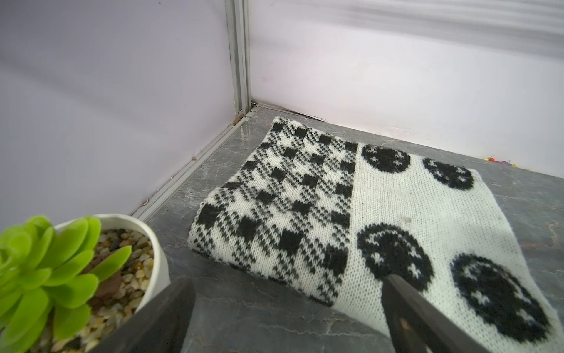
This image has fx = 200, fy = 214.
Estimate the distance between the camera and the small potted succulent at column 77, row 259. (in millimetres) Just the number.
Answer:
97
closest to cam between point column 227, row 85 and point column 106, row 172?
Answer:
point column 106, row 172
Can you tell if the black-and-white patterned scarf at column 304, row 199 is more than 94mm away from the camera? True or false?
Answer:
True.
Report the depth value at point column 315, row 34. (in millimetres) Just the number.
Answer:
362
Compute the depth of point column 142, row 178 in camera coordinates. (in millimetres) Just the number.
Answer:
268
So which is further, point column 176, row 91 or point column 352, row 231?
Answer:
point column 176, row 91
